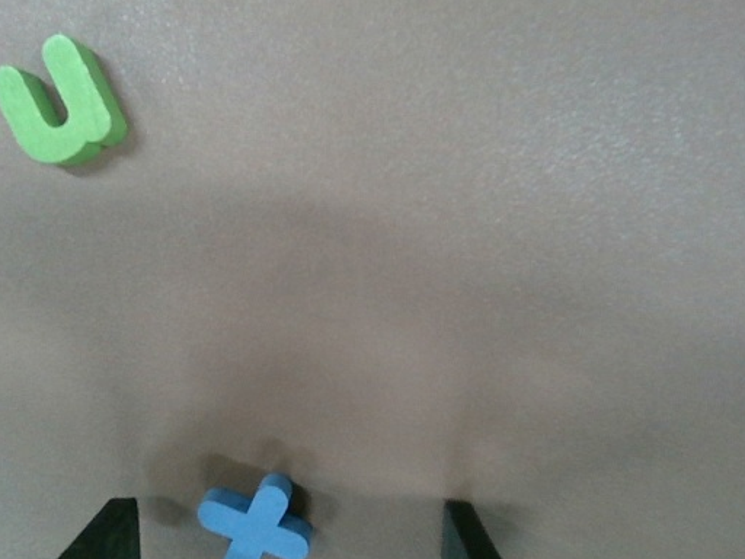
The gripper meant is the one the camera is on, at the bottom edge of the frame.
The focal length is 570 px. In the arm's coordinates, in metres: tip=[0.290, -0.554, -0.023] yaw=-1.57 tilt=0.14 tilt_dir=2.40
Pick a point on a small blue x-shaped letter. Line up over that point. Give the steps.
Small blue x-shaped letter: pixel (253, 527)
Going straight down, the gripper lands at: (289, 536)
Error right in the picture ≈ -0.005 m
Error up in the picture ≈ 0.016 m
Picture right, in the arm's axes = (cos(yaw), sin(yaw)) = (cos(-1.57), sin(-1.57)) = (0.001, -1.000)
Picture up, in the arm's axes = (-sin(yaw), cos(yaw)) = (1.000, 0.001)
Move = error right × picture right + error up × picture up = -0.005 × (0.001, -1.000) + 0.016 × (1.000, 0.001) = (0.016, 0.005) m
Target = tip + move = (0.290, -0.554) + (0.016, 0.005) = (0.306, -0.549) m
Length of the move = √(0.016² + 0.005²) = 0.017 m
Lined up to begin with (within 0.02 m)? 0.017 < 0.02, so yes
